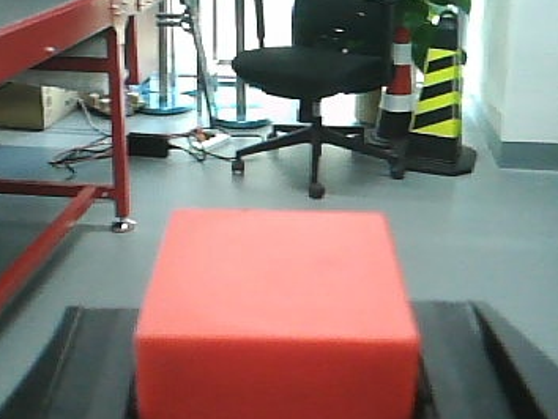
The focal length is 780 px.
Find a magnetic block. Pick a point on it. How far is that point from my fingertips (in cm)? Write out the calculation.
Where the fingertips would meet: pixel (265, 338), depth ≈ 12.0 cm
Magnetic block: pixel (278, 350), depth ≈ 8.5 cm
Ahead = object depth − fingertip depth = 8.5 − 12.0 = -3.5 cm
Right of the fingertips ≈ 0.1 cm
Down from the fingertips ≈ -0.7 cm
Straight-line distance = √(ahead² + right² + down²) = √((-3.5)² + 0.1² + (-0.7)²) = 3.6 cm
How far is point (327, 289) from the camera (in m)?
0.09
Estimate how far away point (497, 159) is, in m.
3.02
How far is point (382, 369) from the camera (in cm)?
8.5
